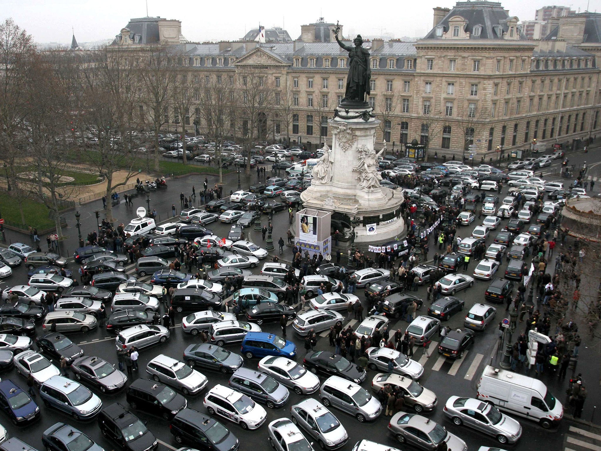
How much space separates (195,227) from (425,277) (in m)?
19.5

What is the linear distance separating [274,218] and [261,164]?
23804 mm

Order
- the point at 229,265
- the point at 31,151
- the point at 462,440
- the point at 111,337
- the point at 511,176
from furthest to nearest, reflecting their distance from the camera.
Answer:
1. the point at 511,176
2. the point at 31,151
3. the point at 229,265
4. the point at 111,337
5. the point at 462,440

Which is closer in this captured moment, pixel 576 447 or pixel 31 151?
pixel 576 447

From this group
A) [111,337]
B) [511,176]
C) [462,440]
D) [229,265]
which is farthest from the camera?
[511,176]

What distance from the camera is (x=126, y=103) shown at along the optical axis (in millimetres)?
60438

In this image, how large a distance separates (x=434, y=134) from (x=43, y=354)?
60.7 meters

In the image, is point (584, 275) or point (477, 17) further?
point (477, 17)

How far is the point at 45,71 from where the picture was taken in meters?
60.0

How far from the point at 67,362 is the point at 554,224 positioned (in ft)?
127

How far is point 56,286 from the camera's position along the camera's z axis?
33.1 meters

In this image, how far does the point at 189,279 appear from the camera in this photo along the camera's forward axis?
33.5 m

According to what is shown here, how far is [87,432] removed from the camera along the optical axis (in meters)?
20.5

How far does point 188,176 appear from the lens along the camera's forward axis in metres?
65.1

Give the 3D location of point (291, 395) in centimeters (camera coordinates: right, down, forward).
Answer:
(-40, 763, 2272)

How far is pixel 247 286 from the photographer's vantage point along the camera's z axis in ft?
108

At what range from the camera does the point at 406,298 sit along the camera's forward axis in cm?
2992

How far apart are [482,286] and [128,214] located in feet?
110

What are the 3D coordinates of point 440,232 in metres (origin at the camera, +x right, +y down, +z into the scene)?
(11.14, 0.59, 40.16)

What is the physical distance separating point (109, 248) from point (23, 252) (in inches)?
241

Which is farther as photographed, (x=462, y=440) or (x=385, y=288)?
(x=385, y=288)

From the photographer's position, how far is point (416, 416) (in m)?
19.7

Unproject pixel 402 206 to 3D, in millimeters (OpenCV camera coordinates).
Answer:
(9587, -1785, 47719)
